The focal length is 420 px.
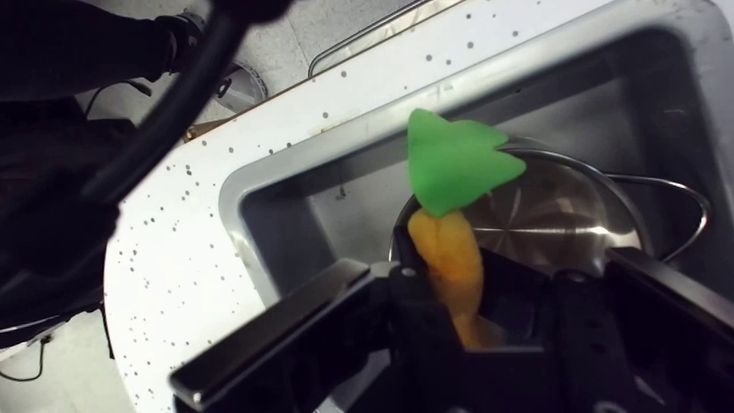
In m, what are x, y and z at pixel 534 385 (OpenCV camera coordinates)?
(0.032, 0.034, 0.081)

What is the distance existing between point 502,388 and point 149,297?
0.300m

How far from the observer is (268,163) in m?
0.234

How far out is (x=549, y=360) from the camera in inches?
3.42

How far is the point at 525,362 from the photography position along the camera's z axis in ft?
0.284

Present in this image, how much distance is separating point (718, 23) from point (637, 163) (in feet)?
0.253

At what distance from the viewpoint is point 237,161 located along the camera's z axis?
249mm

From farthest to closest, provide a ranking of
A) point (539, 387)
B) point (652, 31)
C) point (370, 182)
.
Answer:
point (370, 182), point (652, 31), point (539, 387)

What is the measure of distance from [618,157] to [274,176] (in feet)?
0.605

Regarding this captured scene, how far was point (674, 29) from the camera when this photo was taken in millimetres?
160

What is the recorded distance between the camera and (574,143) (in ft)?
0.738

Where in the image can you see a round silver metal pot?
(551, 209)

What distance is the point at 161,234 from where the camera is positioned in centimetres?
28.9

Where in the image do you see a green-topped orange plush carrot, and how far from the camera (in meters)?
(449,246), 0.133 meters

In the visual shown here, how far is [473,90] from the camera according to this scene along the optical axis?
0.616ft

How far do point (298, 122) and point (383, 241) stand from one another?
0.107 m

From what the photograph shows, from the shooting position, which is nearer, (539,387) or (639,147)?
(539,387)

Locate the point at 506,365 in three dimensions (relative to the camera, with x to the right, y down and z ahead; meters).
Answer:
(0.028, 0.032, 0.086)

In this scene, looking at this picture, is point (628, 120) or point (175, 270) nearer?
point (628, 120)
